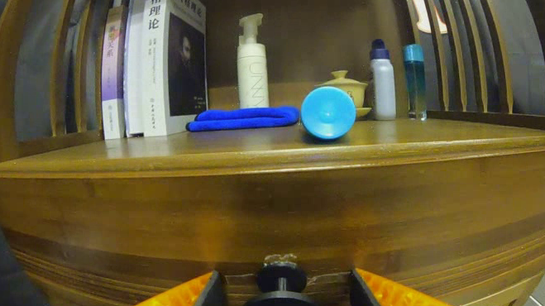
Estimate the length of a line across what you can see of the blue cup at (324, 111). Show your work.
Real span ≈ 3.2 cm
Edges: (302, 100), (352, 125)
Span in the image = √((352 - 302)² + (125 - 100)²) = 56 px
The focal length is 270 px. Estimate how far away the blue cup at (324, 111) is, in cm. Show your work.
Distance = focal length · real span / span in the image = 270 · 3.2 / 56 = 15.4 cm
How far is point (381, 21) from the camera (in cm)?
43.5
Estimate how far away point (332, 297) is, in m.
0.14
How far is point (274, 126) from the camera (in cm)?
32.3
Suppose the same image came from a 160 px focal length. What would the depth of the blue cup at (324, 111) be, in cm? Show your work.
Distance = focal length · real span / span in the image = 160 · 3.2 / 56 = 9.1 cm
